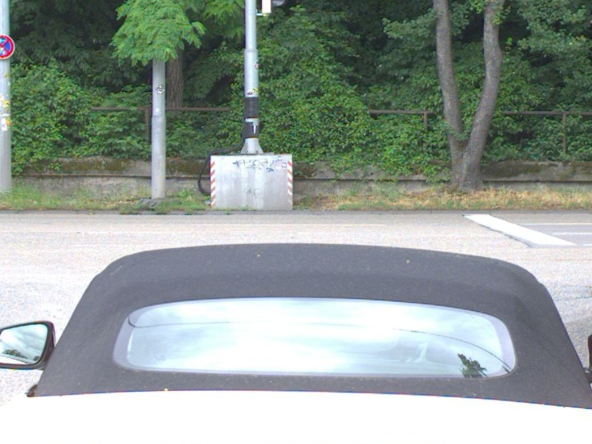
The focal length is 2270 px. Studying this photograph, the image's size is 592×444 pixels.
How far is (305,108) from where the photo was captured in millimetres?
41094

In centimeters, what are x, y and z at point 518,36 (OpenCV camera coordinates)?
(434, -359, 4427)

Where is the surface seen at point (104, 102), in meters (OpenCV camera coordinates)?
(-3.46, -2.14, 41.14)

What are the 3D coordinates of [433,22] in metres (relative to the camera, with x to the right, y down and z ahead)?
(2.48, -3.56, 40.66)

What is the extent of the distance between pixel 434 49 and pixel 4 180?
8.42 meters

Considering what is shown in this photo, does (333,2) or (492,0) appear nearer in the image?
(492,0)

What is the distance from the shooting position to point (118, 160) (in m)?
40.9

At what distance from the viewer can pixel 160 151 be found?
41.0 metres

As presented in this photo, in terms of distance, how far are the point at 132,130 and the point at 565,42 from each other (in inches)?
312

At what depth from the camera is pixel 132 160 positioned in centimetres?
4091

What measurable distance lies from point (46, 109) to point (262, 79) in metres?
3.91

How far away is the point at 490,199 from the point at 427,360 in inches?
1377

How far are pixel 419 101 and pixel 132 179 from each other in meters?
5.49

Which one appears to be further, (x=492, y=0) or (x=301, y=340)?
(x=492, y=0)

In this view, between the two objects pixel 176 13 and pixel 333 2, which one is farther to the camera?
pixel 333 2

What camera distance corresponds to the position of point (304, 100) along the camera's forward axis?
41.2 metres

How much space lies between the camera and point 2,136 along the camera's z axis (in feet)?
135

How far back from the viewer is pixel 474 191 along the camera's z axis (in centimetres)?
4009

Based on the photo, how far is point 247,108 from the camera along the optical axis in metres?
41.3

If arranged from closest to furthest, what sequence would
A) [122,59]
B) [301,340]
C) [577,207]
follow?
[301,340]
[577,207]
[122,59]

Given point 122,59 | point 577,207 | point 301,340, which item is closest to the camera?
point 301,340

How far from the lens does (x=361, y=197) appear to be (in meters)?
40.2

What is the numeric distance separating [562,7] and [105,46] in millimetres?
8950
